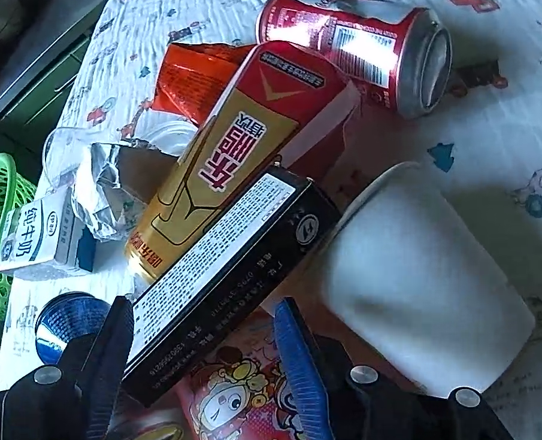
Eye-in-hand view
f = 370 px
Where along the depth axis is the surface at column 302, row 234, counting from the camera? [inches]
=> 5.0
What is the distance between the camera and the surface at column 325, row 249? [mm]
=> 135
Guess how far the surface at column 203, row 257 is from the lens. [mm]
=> 144
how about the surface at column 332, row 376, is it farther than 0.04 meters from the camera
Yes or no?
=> yes
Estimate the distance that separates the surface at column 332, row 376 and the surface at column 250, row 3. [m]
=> 0.350
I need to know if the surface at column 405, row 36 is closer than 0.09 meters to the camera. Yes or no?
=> no
